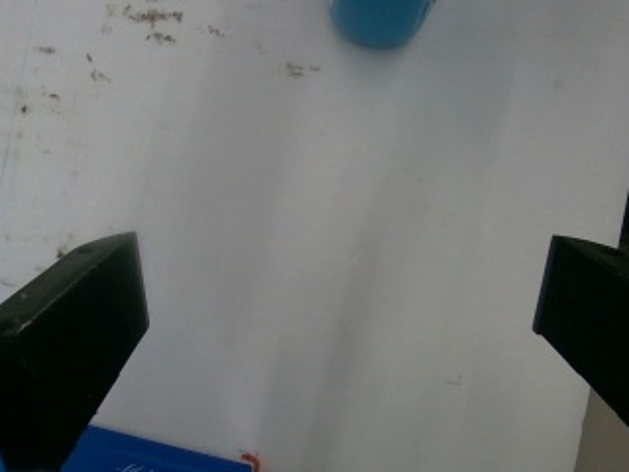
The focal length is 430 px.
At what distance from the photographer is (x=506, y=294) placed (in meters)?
0.20

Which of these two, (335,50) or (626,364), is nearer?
(626,364)

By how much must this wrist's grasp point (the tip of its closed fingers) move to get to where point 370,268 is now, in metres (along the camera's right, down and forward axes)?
(0.021, 0.008, 0.089)

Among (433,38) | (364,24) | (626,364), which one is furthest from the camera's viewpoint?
(433,38)

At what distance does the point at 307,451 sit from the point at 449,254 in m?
0.11

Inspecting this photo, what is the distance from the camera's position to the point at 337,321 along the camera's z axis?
20.2cm

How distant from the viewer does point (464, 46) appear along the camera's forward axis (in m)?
0.20

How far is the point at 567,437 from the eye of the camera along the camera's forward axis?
200 millimetres

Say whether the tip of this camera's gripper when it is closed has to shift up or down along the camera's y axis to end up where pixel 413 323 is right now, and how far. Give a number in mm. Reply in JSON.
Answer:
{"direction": "down", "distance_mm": 33}

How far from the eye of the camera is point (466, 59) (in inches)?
8.07

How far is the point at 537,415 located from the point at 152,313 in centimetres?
18.7

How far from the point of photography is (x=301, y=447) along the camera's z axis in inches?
7.88

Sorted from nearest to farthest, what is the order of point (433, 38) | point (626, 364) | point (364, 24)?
point (626, 364) < point (364, 24) < point (433, 38)

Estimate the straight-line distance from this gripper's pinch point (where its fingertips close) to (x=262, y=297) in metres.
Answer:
0.10

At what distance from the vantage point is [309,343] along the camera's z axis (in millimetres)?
202

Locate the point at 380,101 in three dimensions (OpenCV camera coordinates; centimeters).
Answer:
(3.1, -6.4, 20.5)

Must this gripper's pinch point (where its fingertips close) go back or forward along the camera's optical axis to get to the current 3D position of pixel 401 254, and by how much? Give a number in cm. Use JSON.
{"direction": "forward", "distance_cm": 8.9}

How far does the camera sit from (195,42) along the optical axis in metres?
0.21

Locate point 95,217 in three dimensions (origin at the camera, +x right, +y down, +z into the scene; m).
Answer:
(-0.108, -0.009, 0.205)

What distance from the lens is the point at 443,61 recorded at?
0.20 meters

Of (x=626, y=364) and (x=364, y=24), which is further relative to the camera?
(x=364, y=24)

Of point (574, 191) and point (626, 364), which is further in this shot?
point (574, 191)

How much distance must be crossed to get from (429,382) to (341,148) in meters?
0.12

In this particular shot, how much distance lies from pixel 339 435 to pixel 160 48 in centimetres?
20.6

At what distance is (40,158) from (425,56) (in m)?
0.20

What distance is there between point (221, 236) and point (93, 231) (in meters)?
0.06

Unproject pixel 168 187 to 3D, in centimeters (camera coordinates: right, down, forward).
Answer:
(-7.1, -2.3, 20.5)
